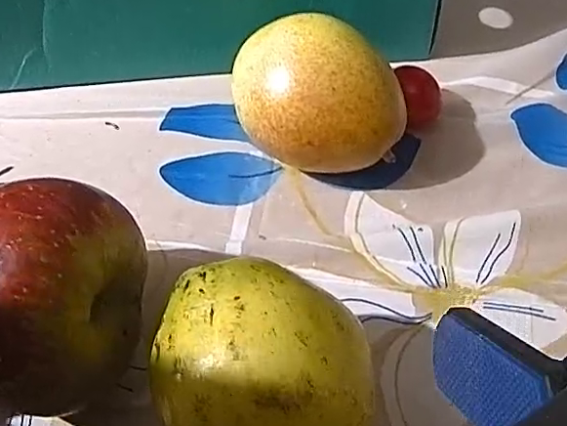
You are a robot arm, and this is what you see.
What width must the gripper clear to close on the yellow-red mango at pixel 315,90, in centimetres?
6.5 centimetres
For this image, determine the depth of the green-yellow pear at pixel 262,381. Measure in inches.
6.6 inches
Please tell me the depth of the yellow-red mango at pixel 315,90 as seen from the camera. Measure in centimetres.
25.3 centimetres
